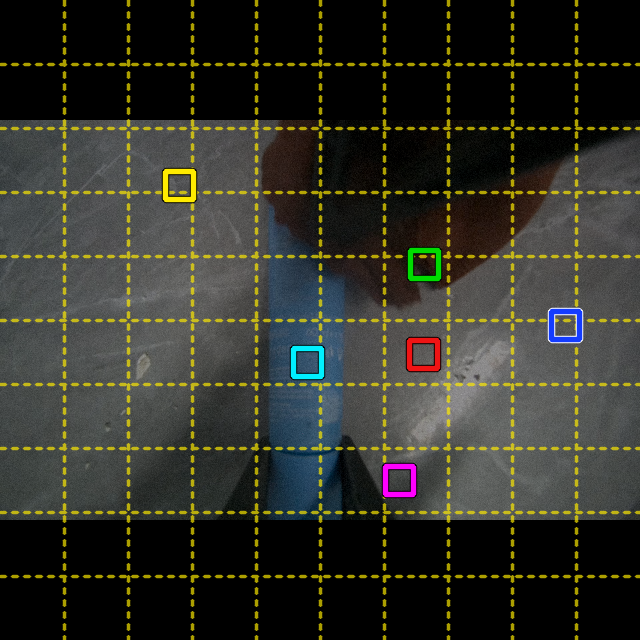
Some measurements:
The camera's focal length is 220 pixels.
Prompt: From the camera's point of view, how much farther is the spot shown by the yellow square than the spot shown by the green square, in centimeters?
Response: 3.8

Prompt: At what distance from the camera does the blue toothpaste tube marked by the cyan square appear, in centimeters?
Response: 9.6

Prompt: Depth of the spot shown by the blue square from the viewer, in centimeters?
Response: 9.8

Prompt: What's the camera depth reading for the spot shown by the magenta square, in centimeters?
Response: 9.8

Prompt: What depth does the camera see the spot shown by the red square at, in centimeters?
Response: 10.5

